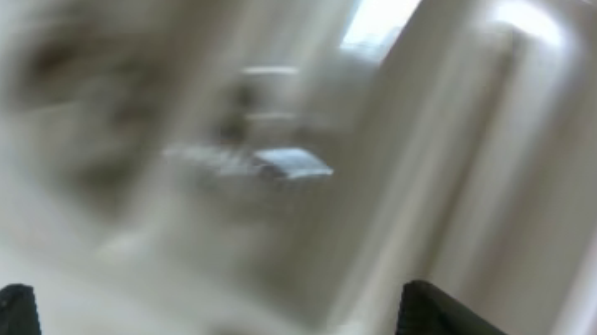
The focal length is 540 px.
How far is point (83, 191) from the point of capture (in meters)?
0.257

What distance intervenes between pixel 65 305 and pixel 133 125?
3.83 inches

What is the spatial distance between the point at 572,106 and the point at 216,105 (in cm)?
18.9

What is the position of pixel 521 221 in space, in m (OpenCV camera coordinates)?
(0.114, 0.027, 0.302)

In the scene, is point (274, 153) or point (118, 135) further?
point (274, 153)

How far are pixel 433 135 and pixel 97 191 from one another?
180 mm

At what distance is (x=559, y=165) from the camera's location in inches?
11.76

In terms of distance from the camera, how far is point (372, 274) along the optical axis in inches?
11.80

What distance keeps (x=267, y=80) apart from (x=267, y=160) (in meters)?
0.041

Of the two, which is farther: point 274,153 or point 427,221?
point 427,221

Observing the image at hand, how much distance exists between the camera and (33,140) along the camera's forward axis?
0.247 meters

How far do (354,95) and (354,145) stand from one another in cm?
2.6

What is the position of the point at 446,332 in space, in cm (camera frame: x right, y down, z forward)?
(2.0, 2.3, 8.2)

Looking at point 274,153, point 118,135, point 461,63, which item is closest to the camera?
point 118,135

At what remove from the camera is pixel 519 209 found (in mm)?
305

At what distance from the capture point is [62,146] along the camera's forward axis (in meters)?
0.251

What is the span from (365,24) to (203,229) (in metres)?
0.138

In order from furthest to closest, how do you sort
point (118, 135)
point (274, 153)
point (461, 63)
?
point (461, 63) → point (274, 153) → point (118, 135)

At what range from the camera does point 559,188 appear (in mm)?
292

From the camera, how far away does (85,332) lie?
0.873 ft

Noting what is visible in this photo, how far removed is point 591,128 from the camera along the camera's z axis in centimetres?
29.6

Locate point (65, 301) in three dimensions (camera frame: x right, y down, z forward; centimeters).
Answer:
(-11.7, 6.7, 26.2)

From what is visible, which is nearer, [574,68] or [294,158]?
[294,158]
